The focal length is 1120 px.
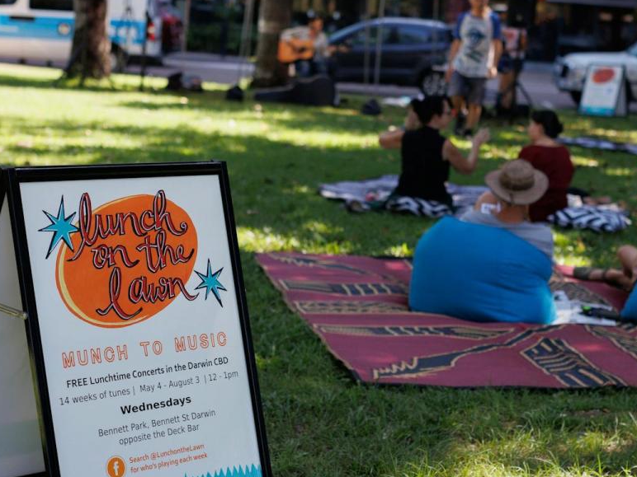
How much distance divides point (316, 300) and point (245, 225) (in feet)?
6.52

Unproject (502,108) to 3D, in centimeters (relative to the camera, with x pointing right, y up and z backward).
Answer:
(272, 193, -1644)

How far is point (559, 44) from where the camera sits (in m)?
35.6

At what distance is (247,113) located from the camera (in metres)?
15.4

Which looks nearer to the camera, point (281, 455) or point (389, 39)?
point (281, 455)

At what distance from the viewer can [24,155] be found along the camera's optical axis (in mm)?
9788

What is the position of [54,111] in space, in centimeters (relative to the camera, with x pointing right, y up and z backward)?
(-315, 151, -1355)

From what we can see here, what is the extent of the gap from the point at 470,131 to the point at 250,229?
7.28 meters

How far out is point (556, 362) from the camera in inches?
194

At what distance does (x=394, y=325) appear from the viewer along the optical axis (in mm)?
5392

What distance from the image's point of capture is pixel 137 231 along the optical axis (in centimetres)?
288

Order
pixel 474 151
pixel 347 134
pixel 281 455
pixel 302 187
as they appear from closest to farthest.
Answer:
1. pixel 281 455
2. pixel 474 151
3. pixel 302 187
4. pixel 347 134

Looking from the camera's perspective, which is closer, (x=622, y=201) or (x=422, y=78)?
(x=622, y=201)

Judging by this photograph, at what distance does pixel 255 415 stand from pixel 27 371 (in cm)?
61

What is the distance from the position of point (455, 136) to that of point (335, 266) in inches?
307

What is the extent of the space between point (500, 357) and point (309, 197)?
4.17 m

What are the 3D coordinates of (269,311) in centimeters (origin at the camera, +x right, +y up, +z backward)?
(-24, -36, -551)

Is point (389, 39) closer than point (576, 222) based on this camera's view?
No

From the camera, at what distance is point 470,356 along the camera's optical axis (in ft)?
16.2

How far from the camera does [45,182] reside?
9.08 ft

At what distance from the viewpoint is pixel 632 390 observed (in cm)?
462

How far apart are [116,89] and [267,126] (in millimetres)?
4754

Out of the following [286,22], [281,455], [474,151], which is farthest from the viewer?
[286,22]
